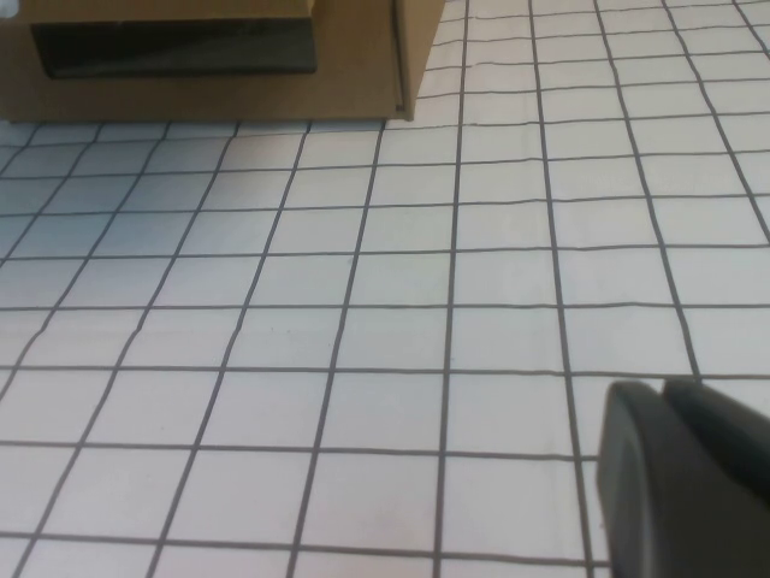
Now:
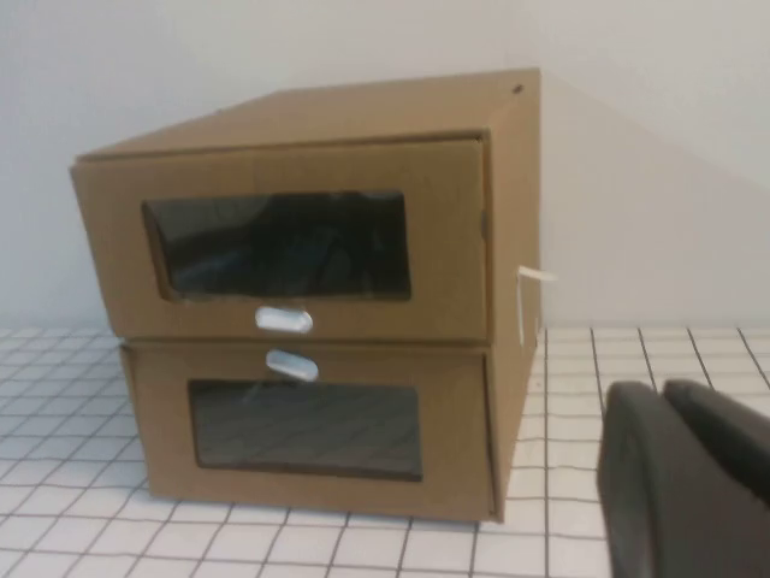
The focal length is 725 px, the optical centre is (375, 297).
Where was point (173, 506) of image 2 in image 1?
[33, 130]
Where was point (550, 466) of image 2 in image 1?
[468, 65]
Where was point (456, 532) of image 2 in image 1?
[360, 132]
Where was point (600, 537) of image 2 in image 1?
[520, 122]
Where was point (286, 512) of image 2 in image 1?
[166, 127]
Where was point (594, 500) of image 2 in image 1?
[516, 91]
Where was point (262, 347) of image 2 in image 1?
out of view
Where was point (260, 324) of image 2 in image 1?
out of view
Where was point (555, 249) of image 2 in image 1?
out of view
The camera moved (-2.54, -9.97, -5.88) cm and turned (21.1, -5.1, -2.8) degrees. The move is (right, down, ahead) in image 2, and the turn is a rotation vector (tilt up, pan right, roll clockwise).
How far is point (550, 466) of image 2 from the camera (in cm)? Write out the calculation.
Same point in image 1: (468, 65)
Lens distortion: small
Corrected for the turn = (468, 65) rotated by (-21.1, 5.1, 2.8) degrees = (534, 344)
Shift in y = 344 − 466 = -122 px
Pixels from centre = 344 − 297 = 47 px
Depth = (focal length × move down − pixels from centre × move ahead) / shift = (725 × (-9.97) − 47 × (-5.88)) / (-122) = (-7228.25 − (-276.36)) / (-122) = -6951.89 / (-122) = 57.0 cm
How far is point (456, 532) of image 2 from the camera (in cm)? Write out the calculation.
Same point in image 1: (360, 132)
Lens distortion: small
Corrected for the turn = (360, 132) rotated by (-21.1, 5.1, 2.8) degrees = (427, 404)
Shift in y = 404 − 532 = -128 px
Pixels from centre = 404 − 297 = 107 px
Depth = (focal length × move down − pixels from centre × move ahead) / shift = (725 × (-9.97) − 107 × (-5.88)) / (-128) = (-7228.25 − (-629.16)) / (-128) = -6599.09 / (-128) = 51.6 cm
